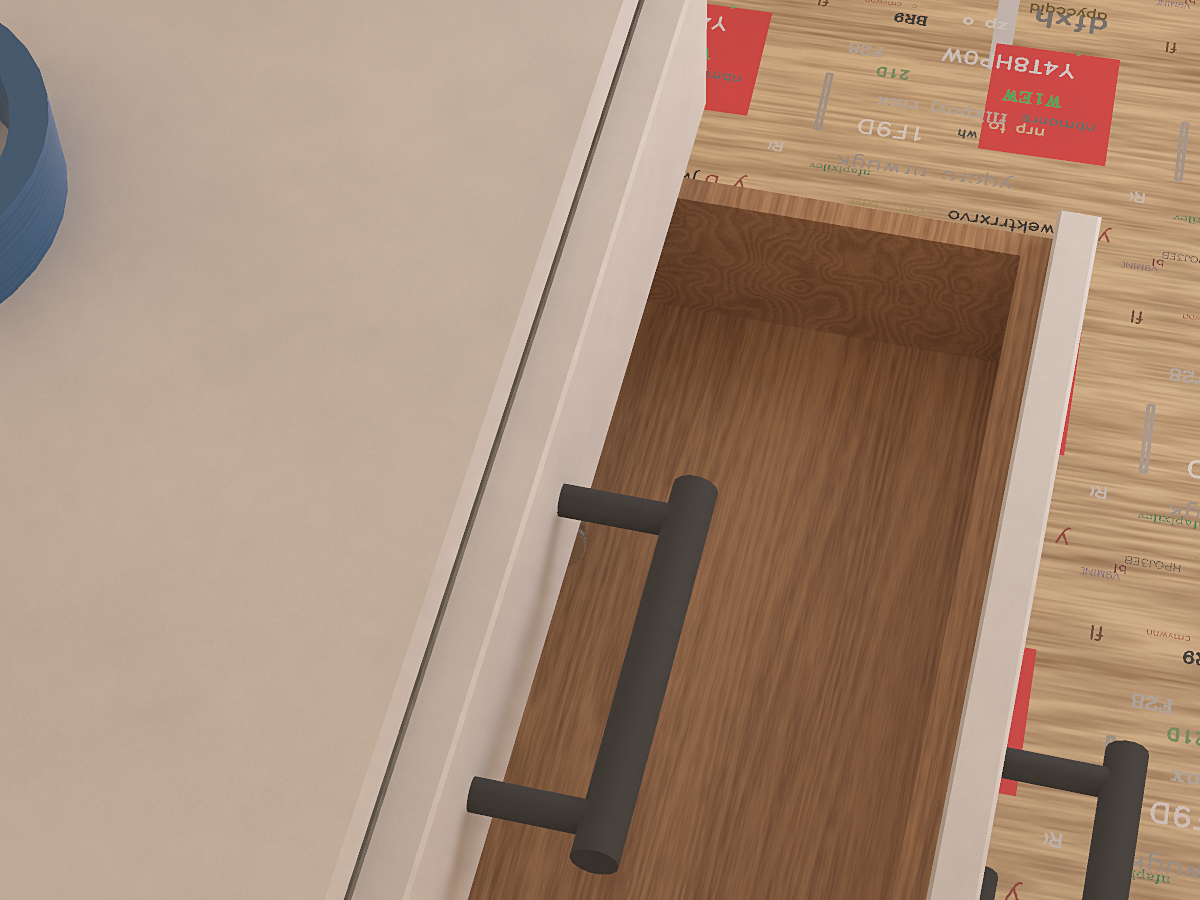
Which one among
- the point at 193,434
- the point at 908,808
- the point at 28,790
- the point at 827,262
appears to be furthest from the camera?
the point at 827,262

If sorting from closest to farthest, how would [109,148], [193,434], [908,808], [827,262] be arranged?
1. [193,434]
2. [109,148]
3. [908,808]
4. [827,262]

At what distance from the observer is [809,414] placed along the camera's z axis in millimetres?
792

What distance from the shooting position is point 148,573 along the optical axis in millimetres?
576

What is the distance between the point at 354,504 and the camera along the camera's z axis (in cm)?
58.6

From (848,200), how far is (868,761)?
495 mm

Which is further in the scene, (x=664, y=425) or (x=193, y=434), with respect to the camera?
(x=664, y=425)

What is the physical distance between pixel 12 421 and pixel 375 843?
0.128 meters

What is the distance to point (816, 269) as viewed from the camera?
788 mm

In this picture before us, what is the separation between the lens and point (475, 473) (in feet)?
1.967

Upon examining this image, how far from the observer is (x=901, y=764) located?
28.51 inches

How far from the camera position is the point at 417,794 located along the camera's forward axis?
1.848 ft

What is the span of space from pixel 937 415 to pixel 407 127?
8.36 inches

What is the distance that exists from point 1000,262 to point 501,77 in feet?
0.582

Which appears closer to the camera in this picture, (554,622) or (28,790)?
(28,790)

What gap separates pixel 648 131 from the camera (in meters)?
0.671

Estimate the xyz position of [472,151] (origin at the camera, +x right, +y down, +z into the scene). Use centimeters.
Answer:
(-3.0, -7.0, 64.4)

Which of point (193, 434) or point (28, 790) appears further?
point (193, 434)

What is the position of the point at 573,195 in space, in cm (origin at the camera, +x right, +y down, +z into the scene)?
(-0.6, -6.1, 65.4)

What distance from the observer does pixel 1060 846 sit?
997mm

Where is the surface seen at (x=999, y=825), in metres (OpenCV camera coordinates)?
(0.146, 0.137, 1.002)

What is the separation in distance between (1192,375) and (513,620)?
1.898 feet

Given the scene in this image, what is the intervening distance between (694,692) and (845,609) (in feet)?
0.162
